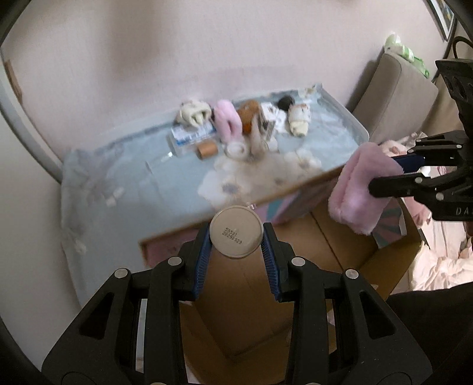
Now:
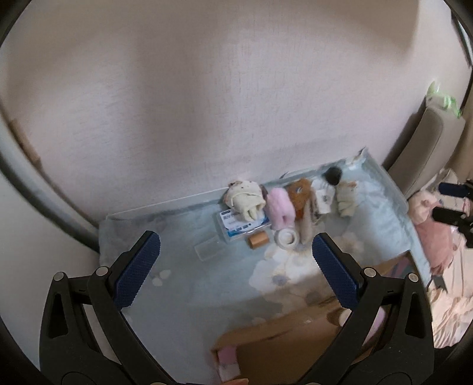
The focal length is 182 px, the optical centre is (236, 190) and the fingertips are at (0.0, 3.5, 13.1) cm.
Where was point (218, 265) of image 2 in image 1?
[168, 176]
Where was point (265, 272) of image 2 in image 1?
[215, 181]
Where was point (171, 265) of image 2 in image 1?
[124, 184]
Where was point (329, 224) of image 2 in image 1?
[281, 141]
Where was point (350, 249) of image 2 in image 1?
[306, 164]
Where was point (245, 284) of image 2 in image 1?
[194, 193]
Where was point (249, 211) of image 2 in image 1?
[194, 117]
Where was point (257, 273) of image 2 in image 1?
[207, 183]
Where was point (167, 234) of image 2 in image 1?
[124, 156]
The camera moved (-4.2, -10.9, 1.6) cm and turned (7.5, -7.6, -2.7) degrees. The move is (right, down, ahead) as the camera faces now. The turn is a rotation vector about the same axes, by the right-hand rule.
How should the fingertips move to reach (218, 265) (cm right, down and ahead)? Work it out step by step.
In image 1: (168, 176)
Lens distortion: too large to triangulate
Estimated depth ≈ 26.2 cm
Right of the camera ≈ -2.8 cm
Down from the camera ≈ 11.5 cm
Offset = (right, down, depth) − fingertips = (-2.8, 11.5, 26.2) − (0.0, 3.5, 13.1) = (-2.8, 8.0, 13.1) cm
Would the fingertips close on that exact spot? no
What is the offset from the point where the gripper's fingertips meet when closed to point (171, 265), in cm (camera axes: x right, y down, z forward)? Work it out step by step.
In image 1: (124, 184)
Lens distortion: too large to triangulate
Estimated depth ≈ 25.5 cm
Right of the camera ≈ -10.3 cm
Down from the camera ≈ 11.8 cm
Offset = (right, down, depth) − fingertips = (-10.3, 11.8, 25.5) − (0.0, 3.5, 13.1) = (-10.3, 8.3, 12.4) cm
Would the fingertips close on that exact spot? no
